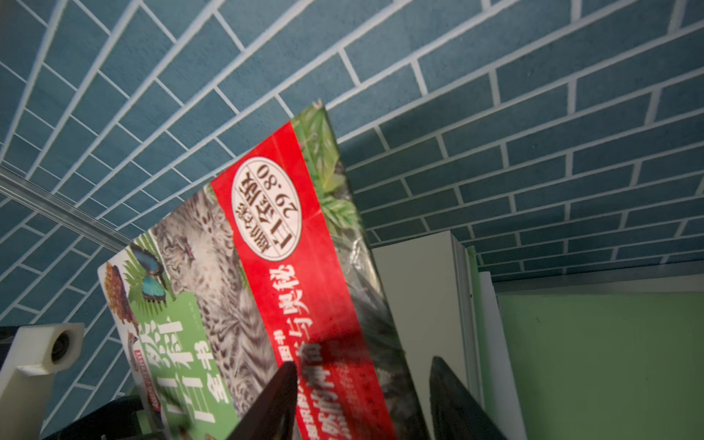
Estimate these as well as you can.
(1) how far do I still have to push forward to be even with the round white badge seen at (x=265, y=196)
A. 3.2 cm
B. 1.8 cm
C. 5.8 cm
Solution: A.
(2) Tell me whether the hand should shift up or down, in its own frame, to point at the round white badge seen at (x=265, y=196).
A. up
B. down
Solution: A.
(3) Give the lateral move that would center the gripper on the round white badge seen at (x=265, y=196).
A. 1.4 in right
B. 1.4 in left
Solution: B.
